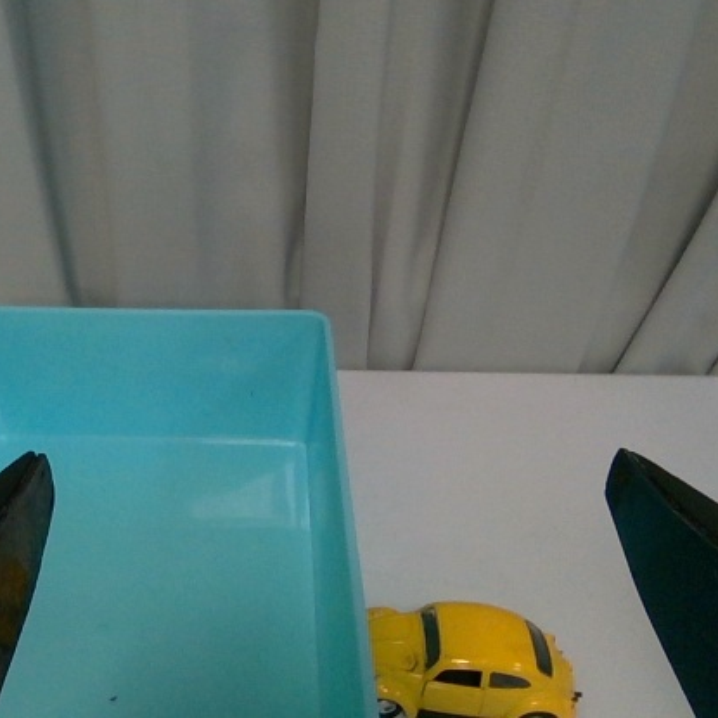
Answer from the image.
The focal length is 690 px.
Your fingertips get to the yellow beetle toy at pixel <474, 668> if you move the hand 86 millimeters right, 214 millimeters down and 104 millimeters forward.
